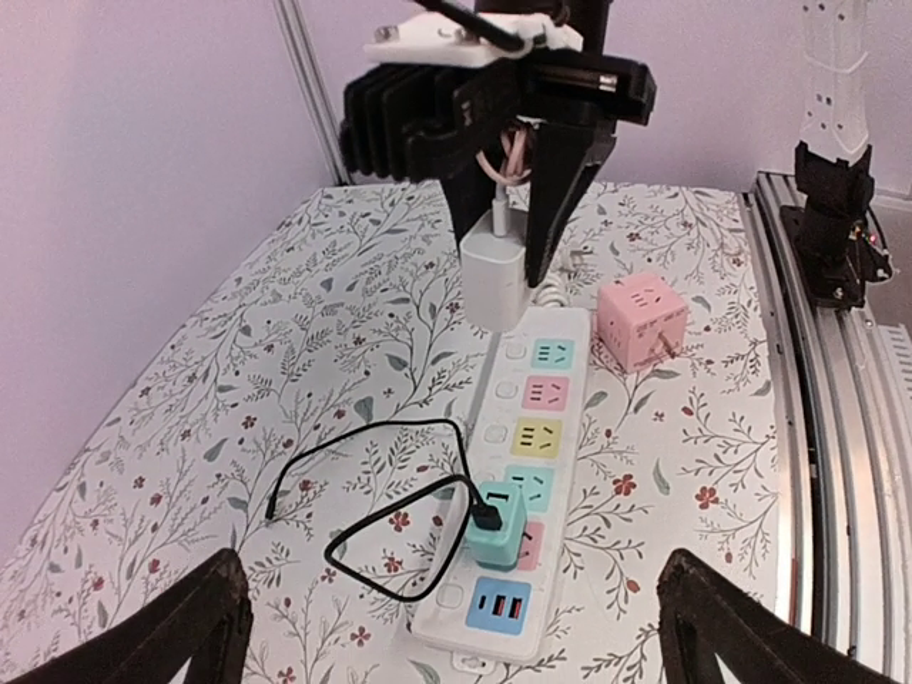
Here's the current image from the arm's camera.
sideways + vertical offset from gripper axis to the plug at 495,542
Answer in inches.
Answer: Right: 0.9 in, then down: 4.6 in.
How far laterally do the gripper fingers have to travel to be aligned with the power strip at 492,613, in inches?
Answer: Right: 0.9 in.
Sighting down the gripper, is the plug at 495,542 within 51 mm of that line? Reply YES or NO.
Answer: NO.
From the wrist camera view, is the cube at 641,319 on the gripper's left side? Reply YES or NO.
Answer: NO.
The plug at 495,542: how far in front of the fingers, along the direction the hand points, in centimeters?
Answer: 11.4 cm.
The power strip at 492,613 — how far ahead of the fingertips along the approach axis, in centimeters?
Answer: 10.0 cm.
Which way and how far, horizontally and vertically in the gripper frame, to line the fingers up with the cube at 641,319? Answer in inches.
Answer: Right: 5.9 in, then down: 2.2 in.
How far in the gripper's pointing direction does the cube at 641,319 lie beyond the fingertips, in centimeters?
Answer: 27.5 cm.
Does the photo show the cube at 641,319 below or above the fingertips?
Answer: Above.
